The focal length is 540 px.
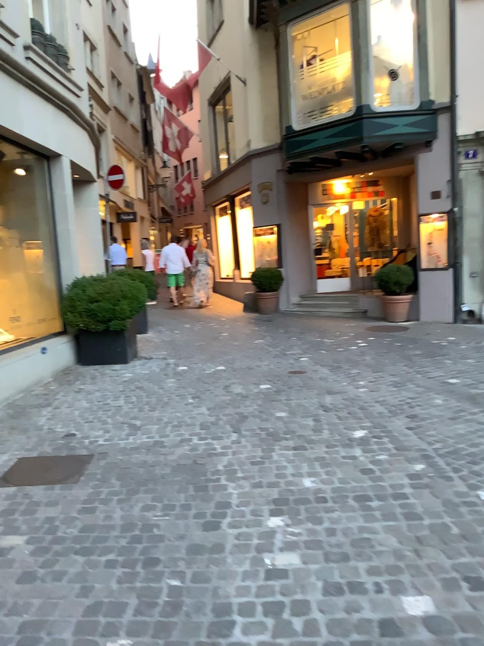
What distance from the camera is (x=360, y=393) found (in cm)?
499

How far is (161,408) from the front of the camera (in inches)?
185

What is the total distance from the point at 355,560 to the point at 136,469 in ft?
5.22

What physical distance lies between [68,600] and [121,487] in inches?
42.5

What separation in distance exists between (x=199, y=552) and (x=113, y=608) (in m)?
0.50

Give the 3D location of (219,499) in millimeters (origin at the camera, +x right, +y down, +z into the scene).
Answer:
(-118, 1002, 2924)

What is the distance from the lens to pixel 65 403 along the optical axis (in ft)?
16.0

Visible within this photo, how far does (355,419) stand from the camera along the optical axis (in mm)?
4242

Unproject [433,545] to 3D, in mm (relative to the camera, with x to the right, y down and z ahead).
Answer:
(853, 1014, 2371)

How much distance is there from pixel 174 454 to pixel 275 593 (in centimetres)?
164

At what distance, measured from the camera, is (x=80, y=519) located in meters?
2.73

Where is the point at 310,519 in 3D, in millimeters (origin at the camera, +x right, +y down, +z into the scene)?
(342, 1007, 2648)

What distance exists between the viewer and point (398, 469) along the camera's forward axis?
126 inches

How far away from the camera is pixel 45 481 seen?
3.22 meters

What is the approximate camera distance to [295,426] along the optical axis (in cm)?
413

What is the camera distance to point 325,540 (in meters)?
2.45
